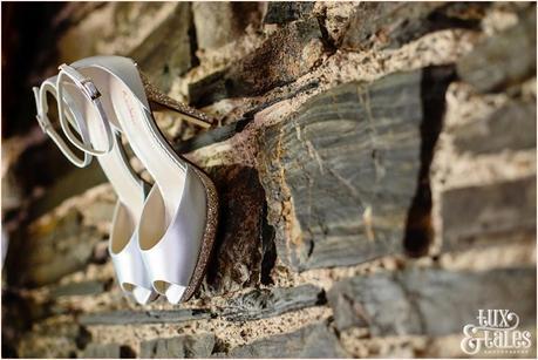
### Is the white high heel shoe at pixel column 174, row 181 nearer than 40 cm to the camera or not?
No.

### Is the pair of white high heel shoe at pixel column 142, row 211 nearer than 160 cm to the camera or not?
Yes.

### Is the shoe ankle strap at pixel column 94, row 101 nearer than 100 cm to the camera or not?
Yes.

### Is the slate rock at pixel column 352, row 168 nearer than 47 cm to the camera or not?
No.

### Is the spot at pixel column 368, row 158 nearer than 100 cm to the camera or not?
Yes.

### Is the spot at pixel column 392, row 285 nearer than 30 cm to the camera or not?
No.

